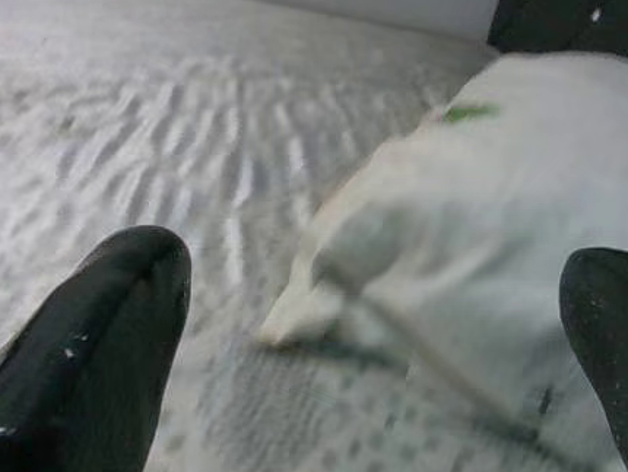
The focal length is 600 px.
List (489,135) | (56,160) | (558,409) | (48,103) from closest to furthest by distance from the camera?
(558,409) → (489,135) → (56,160) → (48,103)

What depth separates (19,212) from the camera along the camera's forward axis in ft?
1.463

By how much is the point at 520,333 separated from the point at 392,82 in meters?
0.768

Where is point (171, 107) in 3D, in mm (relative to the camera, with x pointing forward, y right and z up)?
(690, -162, 147)

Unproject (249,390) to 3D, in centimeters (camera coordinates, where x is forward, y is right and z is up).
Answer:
(33.3, -3.5, -8.5)

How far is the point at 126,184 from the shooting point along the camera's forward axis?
51.2cm

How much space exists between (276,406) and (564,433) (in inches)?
6.09

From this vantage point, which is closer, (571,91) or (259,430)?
(259,430)

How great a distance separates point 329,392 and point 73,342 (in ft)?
0.950

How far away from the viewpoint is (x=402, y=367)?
360 millimetres

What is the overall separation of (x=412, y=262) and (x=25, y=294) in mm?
234

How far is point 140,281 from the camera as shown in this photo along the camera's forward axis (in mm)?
82

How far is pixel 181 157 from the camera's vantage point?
1.915 ft

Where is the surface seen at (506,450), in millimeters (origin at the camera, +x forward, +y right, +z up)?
(328, 107, -119)

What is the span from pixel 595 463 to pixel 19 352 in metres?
0.327

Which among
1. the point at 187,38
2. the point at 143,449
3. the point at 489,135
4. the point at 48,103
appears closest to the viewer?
the point at 143,449

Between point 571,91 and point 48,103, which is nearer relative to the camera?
point 571,91

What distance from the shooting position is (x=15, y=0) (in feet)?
3.111

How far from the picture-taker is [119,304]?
2.91 inches

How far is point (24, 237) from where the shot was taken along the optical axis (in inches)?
16.52

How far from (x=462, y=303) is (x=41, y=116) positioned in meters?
0.474

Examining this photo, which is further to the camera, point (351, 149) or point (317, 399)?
point (351, 149)

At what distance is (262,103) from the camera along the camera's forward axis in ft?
2.534
